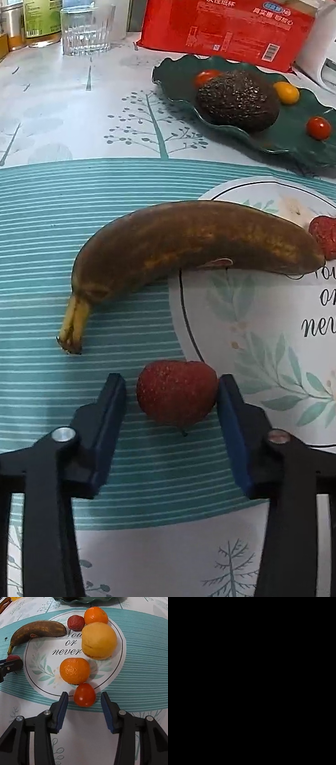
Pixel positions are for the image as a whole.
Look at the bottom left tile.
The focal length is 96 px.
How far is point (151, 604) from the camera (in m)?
0.20
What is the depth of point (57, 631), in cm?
15.8
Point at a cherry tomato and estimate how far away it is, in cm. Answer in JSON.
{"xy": [84, 694], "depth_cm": 11.0}
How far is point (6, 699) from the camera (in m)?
0.14
